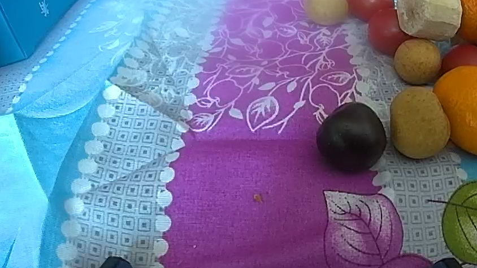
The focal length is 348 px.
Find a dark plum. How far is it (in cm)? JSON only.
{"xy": [351, 136], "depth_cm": 11.7}
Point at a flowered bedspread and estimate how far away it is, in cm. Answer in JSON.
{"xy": [246, 160], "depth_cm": 12.8}
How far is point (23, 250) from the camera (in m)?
0.102
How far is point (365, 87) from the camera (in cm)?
15.5
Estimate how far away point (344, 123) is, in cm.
11.8
